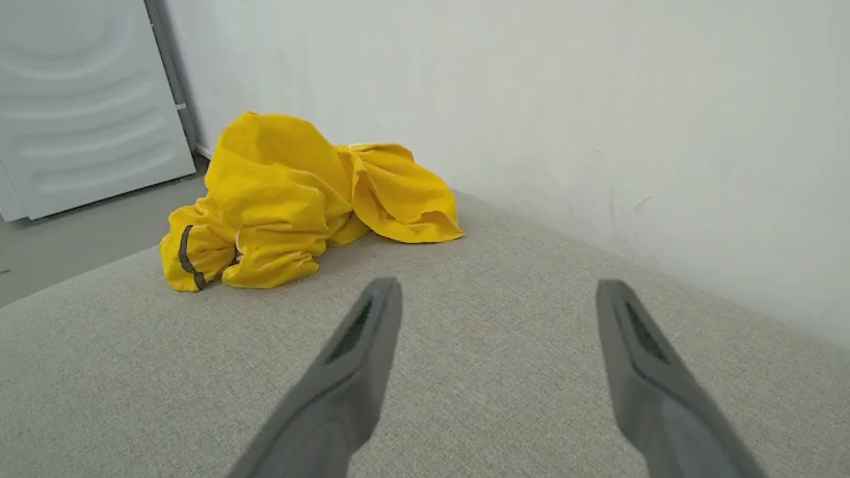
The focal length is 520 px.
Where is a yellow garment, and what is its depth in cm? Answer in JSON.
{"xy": [301, 191], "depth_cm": 37.4}
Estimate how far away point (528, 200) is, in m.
0.67
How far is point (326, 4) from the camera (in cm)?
82.6
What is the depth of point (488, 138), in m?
0.68
